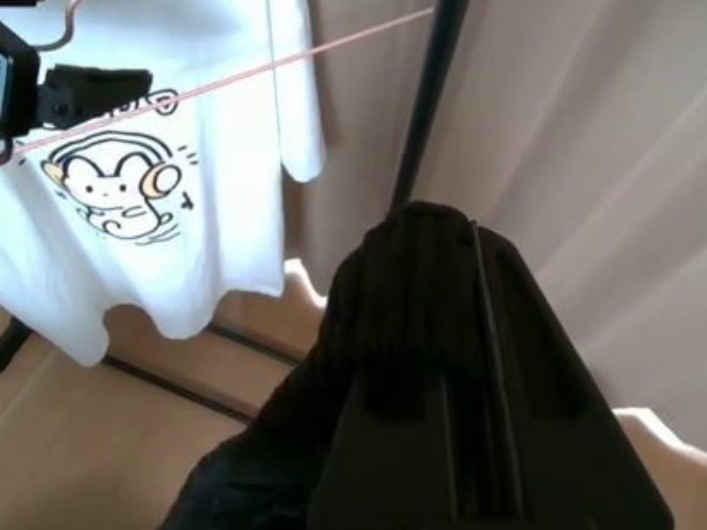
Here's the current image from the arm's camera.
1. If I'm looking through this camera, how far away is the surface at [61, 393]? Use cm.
123.8 cm.
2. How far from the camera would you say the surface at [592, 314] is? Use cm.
97.9 cm.
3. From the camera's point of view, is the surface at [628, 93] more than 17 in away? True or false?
True.
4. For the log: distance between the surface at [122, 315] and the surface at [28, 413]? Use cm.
26.4 cm.
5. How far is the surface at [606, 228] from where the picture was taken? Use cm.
76.5 cm.
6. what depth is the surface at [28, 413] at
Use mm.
1212 mm.
